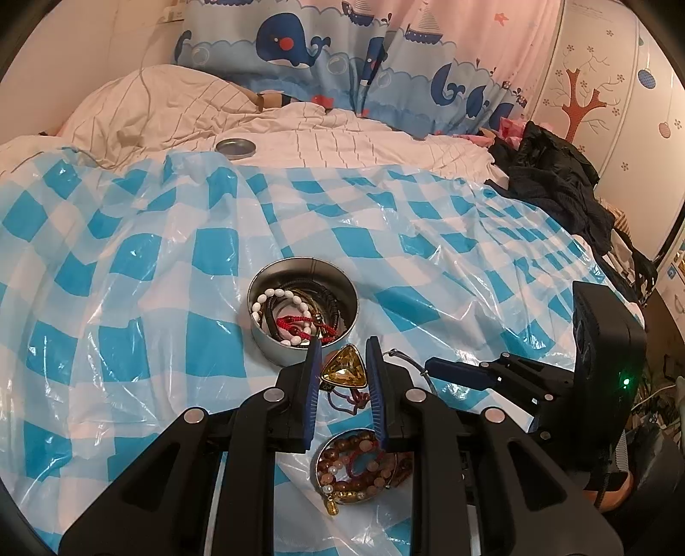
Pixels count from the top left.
Can you see the checked plastic sheet? Write 1 for yes and 0 for no.
1
Can you measure the point at x=511, y=229 to the open tin at pixel x=302, y=308? If something is missing from the image, reply unknown.
0.585 meters
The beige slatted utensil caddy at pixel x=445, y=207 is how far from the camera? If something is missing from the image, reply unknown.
unknown
